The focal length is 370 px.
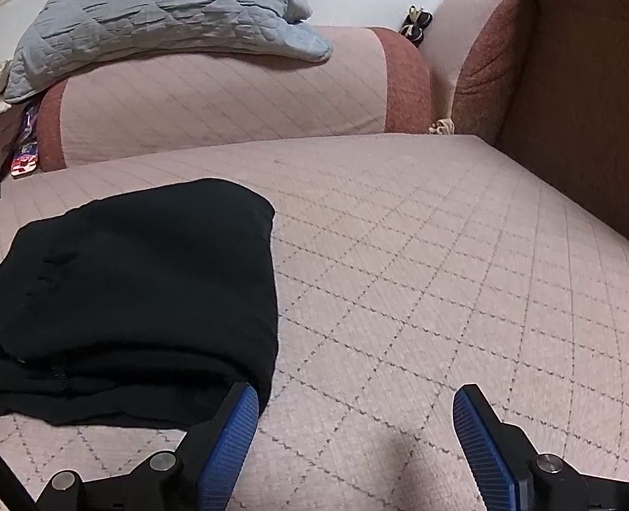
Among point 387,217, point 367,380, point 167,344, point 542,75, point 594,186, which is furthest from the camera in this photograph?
point 542,75

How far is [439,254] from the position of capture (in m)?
0.28

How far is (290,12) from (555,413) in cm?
73.0

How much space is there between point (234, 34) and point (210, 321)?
573mm

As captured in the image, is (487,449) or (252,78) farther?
(252,78)

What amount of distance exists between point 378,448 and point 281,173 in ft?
1.14

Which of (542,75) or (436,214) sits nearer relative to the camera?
(436,214)

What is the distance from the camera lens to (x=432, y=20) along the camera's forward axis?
0.75m

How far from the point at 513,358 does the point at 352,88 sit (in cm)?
56.5

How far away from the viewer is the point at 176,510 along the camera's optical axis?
0.06 m

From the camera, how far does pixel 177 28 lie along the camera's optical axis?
0.53 meters

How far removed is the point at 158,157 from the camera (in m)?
0.54

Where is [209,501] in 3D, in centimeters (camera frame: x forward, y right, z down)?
(6.7, -2.6, 5.4)

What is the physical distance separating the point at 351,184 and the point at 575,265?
0.25m

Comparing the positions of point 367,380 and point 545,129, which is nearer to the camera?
point 367,380

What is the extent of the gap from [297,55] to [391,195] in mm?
363

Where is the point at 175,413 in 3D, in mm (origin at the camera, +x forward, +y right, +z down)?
(150, -66, 71)

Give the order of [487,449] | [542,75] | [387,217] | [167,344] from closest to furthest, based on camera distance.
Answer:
[487,449], [167,344], [387,217], [542,75]

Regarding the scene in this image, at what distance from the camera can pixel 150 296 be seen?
166 mm

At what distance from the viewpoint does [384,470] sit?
0.437ft

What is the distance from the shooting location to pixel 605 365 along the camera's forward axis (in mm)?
162

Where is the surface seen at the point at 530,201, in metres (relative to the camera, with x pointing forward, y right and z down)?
(0.384, 0.256, -0.071)

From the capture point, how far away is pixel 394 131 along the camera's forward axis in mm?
654
